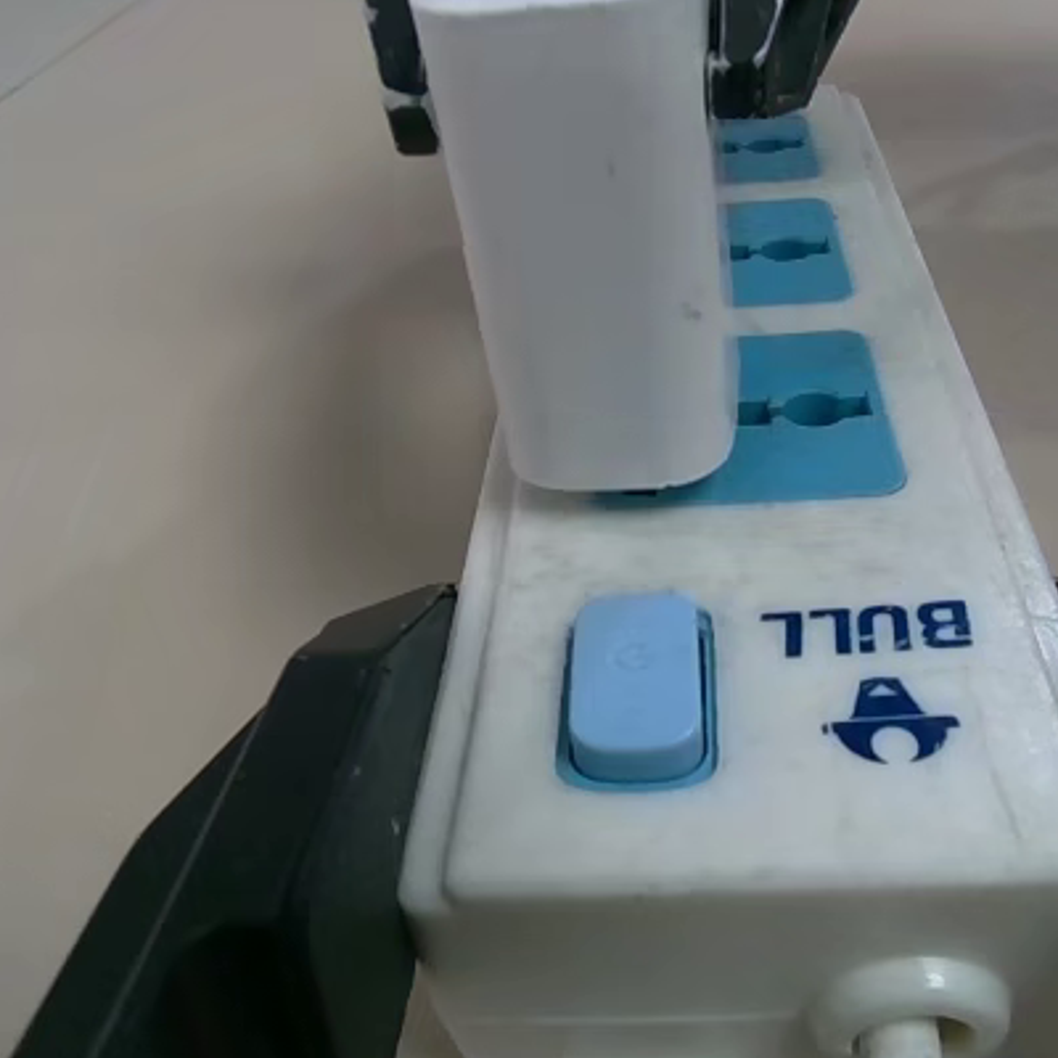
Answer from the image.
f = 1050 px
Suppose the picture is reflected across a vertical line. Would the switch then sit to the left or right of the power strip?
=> right
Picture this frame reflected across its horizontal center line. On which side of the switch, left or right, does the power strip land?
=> right
